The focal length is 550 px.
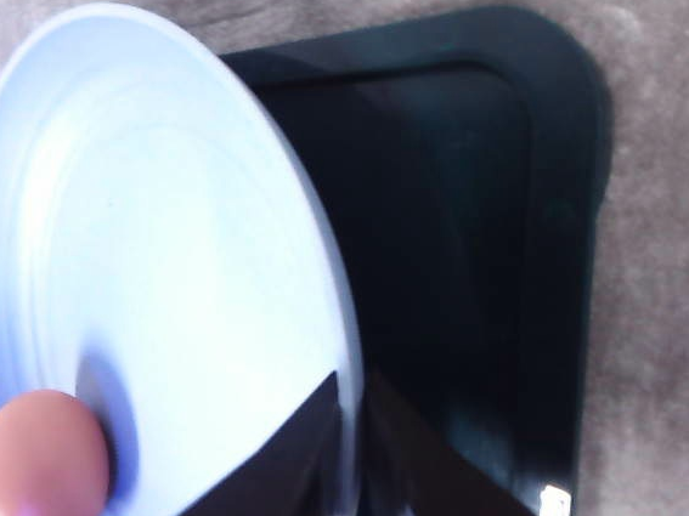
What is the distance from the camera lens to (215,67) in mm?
112

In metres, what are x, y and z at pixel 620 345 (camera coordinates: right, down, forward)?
(0.053, 0.017, 0.105)

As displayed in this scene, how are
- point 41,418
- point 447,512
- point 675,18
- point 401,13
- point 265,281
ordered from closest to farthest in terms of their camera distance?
point 447,512
point 675,18
point 401,13
point 265,281
point 41,418

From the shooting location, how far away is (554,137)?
0.101m

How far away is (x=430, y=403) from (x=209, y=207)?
0.270ft

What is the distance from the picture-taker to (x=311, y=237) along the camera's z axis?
0.103 meters

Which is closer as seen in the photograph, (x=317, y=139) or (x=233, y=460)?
(x=317, y=139)

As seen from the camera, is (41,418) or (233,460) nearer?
(233,460)

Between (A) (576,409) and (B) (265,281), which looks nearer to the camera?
(A) (576,409)

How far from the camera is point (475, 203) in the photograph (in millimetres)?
115

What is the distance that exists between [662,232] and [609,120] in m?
0.023

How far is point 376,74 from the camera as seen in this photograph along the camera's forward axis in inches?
4.87

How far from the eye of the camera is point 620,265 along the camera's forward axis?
0.340ft

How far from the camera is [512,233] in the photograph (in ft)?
0.364

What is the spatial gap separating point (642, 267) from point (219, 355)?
0.115 metres

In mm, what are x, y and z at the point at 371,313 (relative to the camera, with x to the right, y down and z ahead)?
(7, 14, 134)

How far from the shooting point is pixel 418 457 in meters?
0.084

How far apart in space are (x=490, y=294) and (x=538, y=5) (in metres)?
0.058

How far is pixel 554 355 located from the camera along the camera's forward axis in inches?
4.15

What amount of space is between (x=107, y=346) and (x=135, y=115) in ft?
0.282

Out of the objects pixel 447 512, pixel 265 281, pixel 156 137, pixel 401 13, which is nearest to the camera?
pixel 447 512

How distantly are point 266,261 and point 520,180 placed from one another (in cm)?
6.9

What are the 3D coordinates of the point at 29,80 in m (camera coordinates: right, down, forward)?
(-0.100, -0.057, 0.177)
